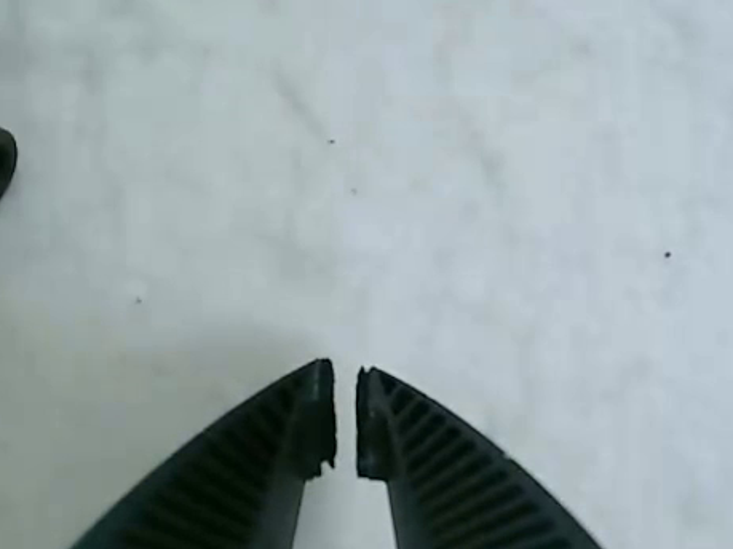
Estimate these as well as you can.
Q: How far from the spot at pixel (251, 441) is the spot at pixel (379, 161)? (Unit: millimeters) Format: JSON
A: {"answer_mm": 71}
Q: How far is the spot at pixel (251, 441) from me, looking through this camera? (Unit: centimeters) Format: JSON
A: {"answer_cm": 11.4}
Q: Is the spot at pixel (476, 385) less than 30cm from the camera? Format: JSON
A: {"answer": true}
